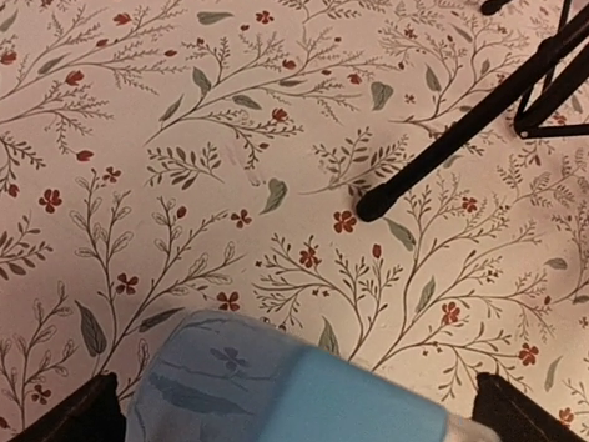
Q: Report the depth value at the spot at pixel (426, 45). (in millimetres)
A: 373 millimetres
Q: Is the gap between the camera and the spot at pixel (436, 362) smaller than 500 millimetres?
A: Yes
Q: Report the depth value at the spot at pixel (414, 136). (in millimetres)
A: 323 millimetres
Q: What is the distance between the camera and the spot at pixel (211, 237) (millimetres)?
A: 263 millimetres
Q: How far does the camera sit from the spot at pixel (257, 99) (millimetres)?
A: 310 millimetres
Q: how about the spot at pixel (558, 98), is it farther than 500 millimetres from the camera
A: No
